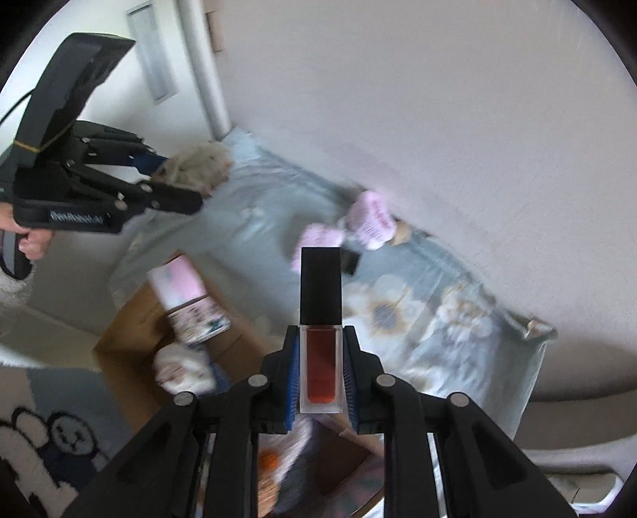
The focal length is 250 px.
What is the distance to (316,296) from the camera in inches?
4.49

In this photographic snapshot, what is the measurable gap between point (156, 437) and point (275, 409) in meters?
0.039

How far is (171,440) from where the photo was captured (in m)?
0.044

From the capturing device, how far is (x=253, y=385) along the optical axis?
0.233ft

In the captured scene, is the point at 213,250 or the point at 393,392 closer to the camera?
the point at 393,392

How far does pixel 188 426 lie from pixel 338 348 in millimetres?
71

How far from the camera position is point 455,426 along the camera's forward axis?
0.167 ft

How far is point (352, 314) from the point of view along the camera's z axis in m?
0.312

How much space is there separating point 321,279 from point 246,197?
0.332 meters

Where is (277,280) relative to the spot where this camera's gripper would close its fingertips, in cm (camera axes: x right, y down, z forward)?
(-5.8, -1.4, 21.7)

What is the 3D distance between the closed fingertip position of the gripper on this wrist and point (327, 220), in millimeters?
269

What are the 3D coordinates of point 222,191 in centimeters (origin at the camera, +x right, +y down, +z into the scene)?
(-17.0, -13.2, 40.4)

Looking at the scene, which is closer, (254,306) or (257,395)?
(257,395)

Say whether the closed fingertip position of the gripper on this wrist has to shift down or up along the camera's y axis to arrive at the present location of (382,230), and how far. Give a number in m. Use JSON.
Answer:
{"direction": "up", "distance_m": 0.082}

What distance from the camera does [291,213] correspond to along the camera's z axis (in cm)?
38.7

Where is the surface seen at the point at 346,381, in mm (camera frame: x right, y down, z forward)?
(12, 48, 92)

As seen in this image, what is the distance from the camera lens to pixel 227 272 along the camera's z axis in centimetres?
36.0

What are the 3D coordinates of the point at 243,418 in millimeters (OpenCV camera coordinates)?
(-21, 43, 56)

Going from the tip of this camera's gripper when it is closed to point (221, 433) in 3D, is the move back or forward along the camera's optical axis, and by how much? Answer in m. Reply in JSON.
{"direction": "back", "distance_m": 0.080}

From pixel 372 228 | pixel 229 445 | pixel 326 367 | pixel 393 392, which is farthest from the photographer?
pixel 372 228

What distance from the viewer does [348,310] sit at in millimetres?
314

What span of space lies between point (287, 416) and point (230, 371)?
0.257 m

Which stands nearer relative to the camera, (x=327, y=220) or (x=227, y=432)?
(x=227, y=432)

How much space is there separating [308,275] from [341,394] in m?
0.059

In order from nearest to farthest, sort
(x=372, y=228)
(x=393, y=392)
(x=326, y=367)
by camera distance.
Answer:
(x=393, y=392) → (x=326, y=367) → (x=372, y=228)

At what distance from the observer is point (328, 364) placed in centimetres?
10.3

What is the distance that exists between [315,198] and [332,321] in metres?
0.312
